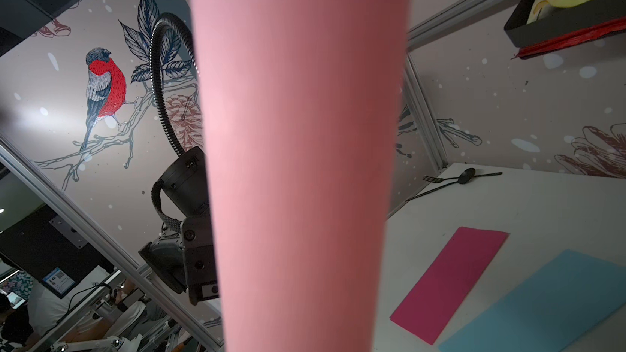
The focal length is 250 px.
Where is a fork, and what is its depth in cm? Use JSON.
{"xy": [428, 179], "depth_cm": 87.0}
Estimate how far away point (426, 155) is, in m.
0.929
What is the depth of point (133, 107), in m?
0.681
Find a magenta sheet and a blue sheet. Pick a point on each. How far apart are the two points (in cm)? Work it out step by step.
Magenta sheet: at (423, 314), depth ≈ 54.3 cm
Blue sheet: at (578, 289), depth ≈ 41.7 cm
Offset across the image ≈ 20.6 cm
Depth offset = 54.3 − 41.7 = 12.6 cm
Straight-line distance = √(offset across the image² + depth offset²) = √(20.6² + 12.6²) = 24.1 cm
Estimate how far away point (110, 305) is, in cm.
88.2
